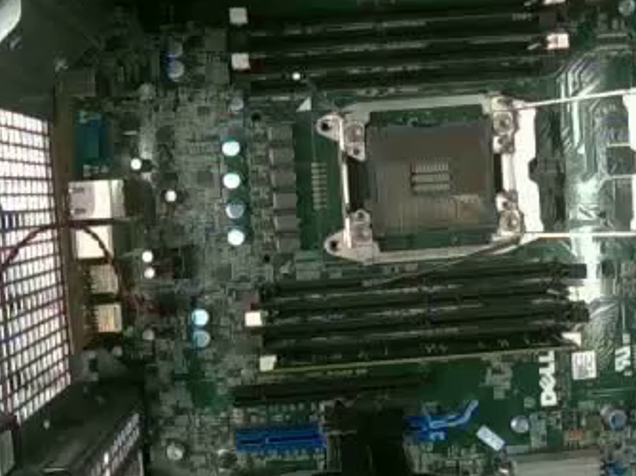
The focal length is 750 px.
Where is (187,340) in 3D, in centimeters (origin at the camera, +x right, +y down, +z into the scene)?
(-6.1, 4.8, 35.2)

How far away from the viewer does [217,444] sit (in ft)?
1.168

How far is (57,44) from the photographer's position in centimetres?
26.5

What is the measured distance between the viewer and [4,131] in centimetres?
26.0

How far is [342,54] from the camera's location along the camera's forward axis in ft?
1.124

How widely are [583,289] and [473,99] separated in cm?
10.3

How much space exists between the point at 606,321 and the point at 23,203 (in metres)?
0.262

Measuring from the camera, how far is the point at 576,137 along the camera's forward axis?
34.7cm

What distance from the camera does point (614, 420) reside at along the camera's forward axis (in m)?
0.356

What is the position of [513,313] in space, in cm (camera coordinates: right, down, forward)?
(9.1, 3.5, 35.0)

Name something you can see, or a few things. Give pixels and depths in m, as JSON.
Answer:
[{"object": "empty CPU socket", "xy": [428, 167], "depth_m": 0.346}, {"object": "motherboard", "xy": [481, 317], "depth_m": 0.350}]

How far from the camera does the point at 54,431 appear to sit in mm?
278

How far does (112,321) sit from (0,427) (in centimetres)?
12.3

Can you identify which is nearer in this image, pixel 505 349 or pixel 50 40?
pixel 50 40

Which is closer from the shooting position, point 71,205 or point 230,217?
point 71,205

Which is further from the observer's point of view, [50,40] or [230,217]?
[230,217]

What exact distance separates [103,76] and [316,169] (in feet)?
0.353

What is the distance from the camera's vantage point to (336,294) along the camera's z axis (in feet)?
1.149
